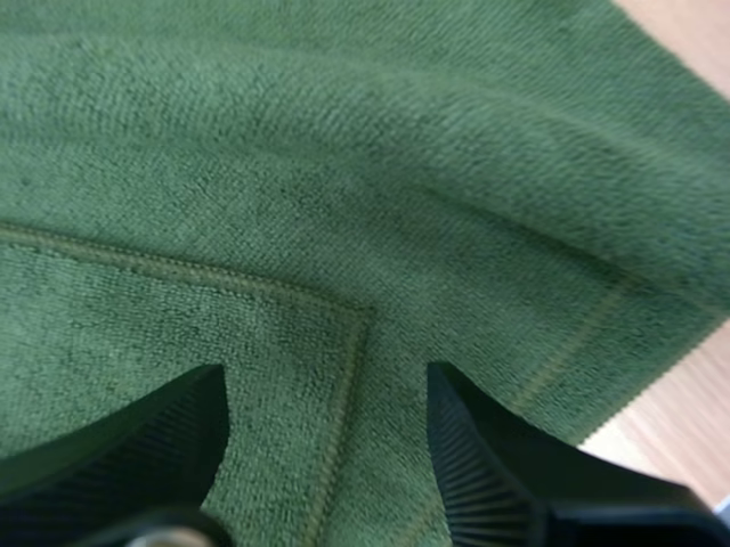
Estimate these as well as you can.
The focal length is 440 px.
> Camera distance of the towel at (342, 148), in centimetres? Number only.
11
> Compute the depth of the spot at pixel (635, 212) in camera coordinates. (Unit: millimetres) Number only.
104
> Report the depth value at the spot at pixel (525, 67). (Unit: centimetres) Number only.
14
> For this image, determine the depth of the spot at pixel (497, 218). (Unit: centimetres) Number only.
14
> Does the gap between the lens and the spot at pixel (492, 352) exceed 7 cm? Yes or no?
yes
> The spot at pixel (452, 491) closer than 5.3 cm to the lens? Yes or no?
no
